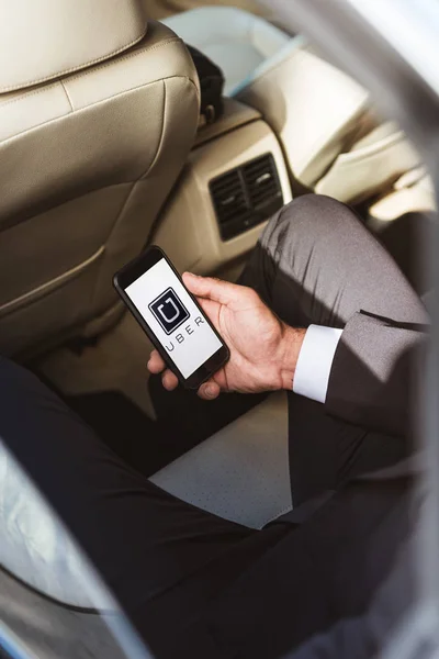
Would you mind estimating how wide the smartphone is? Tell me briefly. Measured across, the smartphone comes to 6 centimetres.
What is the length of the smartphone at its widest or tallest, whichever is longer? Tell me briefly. The longest side of the smartphone is approximately 15 centimetres.
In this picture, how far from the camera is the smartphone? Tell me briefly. The z-distance from the camera to the smartphone is 129 centimetres.
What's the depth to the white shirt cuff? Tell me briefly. The white shirt cuff lies at roughly 122 centimetres from the camera.
